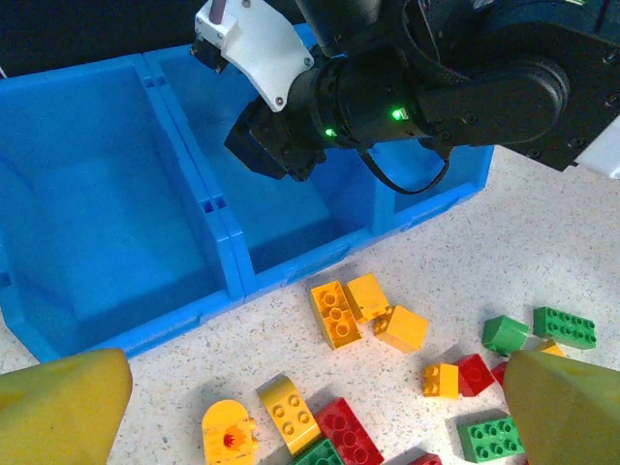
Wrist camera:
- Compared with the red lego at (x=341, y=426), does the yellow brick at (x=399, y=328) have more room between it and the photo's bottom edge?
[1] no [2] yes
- 2
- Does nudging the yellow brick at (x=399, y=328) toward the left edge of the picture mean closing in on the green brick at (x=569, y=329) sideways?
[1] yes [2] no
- 2
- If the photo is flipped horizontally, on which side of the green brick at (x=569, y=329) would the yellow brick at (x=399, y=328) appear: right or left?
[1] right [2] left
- 1
